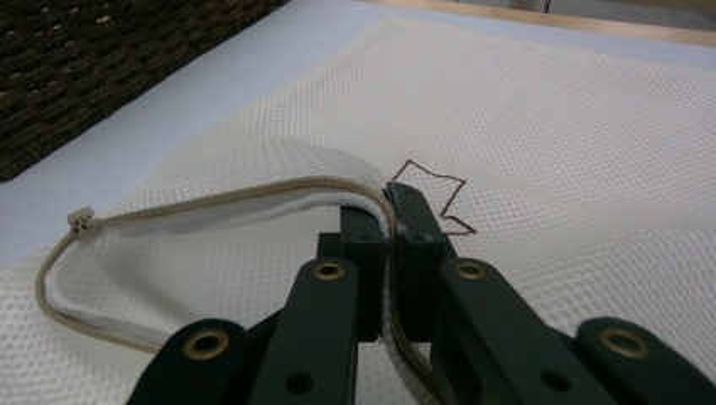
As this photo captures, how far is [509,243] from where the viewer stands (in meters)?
0.17

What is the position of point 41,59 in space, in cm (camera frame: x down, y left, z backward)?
(-9.1, 20.2, -23.3)

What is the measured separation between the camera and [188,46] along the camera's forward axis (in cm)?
31.9

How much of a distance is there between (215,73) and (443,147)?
0.21 metres

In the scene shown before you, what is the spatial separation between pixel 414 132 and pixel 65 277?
0.621 feet

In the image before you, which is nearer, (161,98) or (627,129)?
(627,129)

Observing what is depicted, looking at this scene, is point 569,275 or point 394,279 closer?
point 394,279

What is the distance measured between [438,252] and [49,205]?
0.808 ft

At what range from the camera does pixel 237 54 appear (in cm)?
33.4

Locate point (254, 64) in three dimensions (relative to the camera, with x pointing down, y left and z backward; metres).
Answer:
(-0.119, 0.090, -0.318)

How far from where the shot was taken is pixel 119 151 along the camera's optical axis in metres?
0.25

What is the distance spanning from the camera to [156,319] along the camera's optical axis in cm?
14.6

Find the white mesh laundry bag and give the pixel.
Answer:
(542, 118)

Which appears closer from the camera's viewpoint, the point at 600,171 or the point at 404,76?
the point at 600,171

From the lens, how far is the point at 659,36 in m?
0.31

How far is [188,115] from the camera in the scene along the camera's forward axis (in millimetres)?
272

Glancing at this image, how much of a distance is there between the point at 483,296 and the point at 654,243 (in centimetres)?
14.1

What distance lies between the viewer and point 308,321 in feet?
0.20
